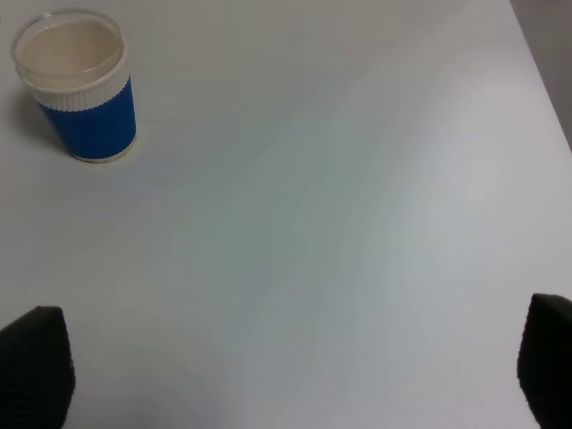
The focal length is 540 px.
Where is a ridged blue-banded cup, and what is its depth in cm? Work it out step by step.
Location: (68, 51)
Edges: (39, 104), (127, 64)
Span in pixels = √((127 - 39)² + (104 - 64)²) = 97 px
True span ≈ 6.7 cm
Depth = focal length × true span / span in pixels = 540 × 6.7 / 97 = 37.3 cm
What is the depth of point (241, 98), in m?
0.486
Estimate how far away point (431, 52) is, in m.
0.537
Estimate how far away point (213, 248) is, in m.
0.391
